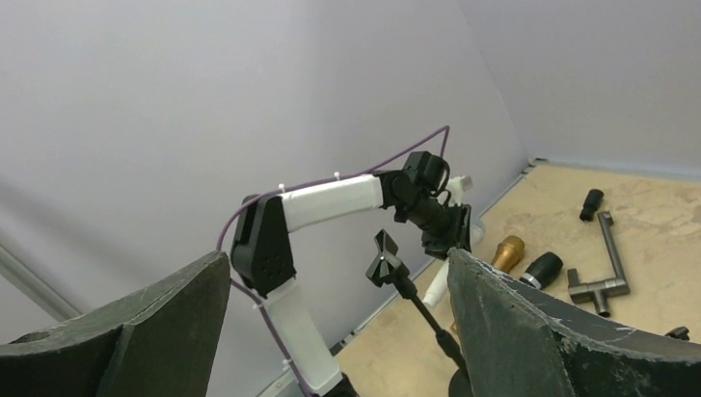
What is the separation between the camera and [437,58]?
0.977 metres

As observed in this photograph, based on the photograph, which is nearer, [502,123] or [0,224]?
[0,224]

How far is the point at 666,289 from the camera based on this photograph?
0.634 metres

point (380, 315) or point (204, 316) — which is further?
point (380, 315)

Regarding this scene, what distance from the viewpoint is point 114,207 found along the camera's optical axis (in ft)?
2.473

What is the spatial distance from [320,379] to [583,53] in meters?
0.760

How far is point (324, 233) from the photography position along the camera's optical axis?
0.940 metres

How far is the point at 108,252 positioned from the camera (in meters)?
0.762

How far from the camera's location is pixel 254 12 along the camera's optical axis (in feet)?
2.612

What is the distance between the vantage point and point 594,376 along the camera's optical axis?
0.209ft

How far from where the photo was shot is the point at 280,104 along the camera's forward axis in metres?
0.847

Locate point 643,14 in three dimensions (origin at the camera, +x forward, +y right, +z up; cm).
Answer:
(68.5, 47.1, 29.5)

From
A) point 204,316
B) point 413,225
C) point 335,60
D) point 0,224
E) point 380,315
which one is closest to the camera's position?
point 204,316

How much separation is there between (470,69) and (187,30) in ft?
2.100

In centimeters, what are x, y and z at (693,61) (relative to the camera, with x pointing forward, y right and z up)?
(67.0, 53.9, 21.5)

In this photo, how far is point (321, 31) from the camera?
856 millimetres

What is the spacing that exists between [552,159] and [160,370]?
1.131 meters

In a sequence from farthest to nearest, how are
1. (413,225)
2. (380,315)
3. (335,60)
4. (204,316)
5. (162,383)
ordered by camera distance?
(413,225)
(380,315)
(335,60)
(204,316)
(162,383)

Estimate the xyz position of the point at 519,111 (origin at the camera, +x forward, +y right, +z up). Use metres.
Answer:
(1.054, 0.419, 0.216)

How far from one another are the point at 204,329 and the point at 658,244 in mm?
805

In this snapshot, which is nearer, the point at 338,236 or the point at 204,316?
the point at 204,316

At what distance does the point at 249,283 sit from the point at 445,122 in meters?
0.644

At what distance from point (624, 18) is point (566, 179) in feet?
1.201
